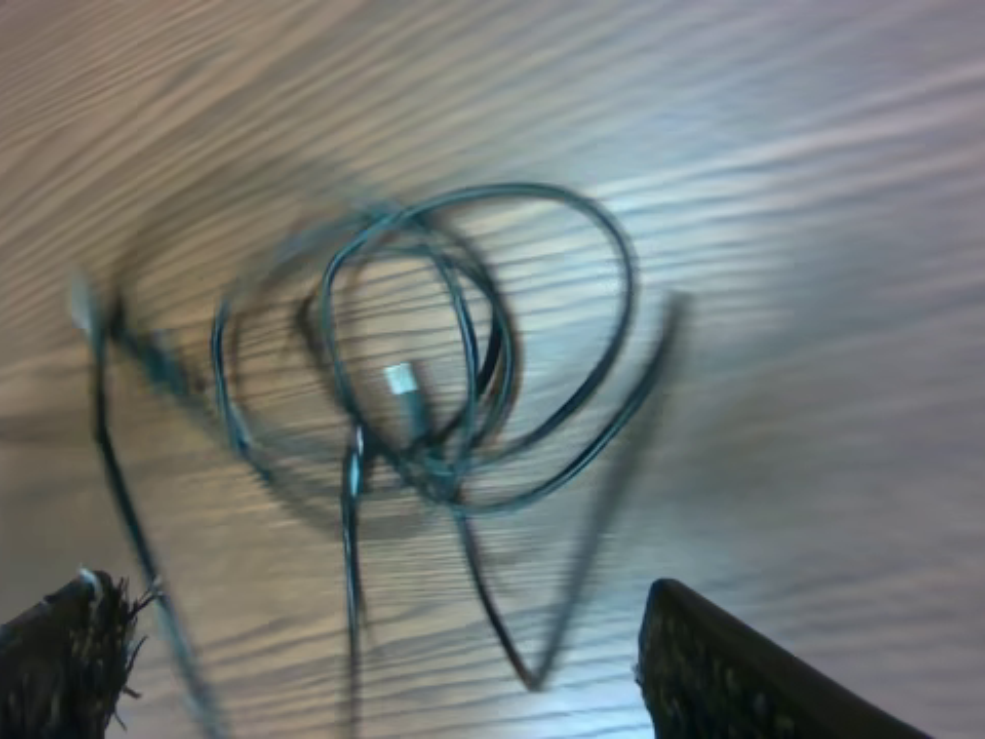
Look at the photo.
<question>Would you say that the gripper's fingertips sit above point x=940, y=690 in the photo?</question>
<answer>yes</answer>
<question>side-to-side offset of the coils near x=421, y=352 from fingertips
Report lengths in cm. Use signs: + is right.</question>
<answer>1.1</answer>
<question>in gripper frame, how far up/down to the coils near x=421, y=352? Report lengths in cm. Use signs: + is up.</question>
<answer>-4.7</answer>
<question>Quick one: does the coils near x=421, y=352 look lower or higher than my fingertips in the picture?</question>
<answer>higher</answer>
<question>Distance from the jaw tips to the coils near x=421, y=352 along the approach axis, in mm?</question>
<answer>204</answer>
